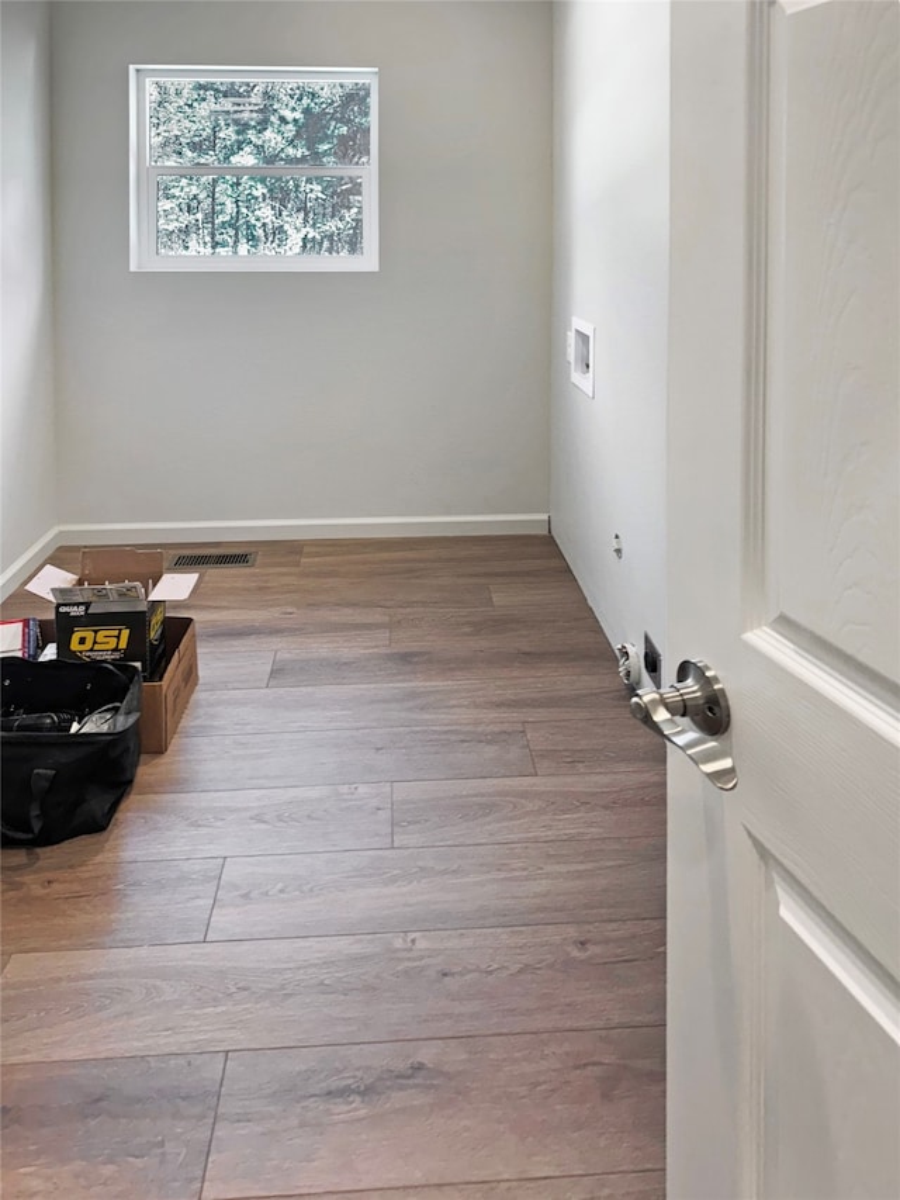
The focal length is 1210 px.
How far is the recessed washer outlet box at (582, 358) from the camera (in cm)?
425.4
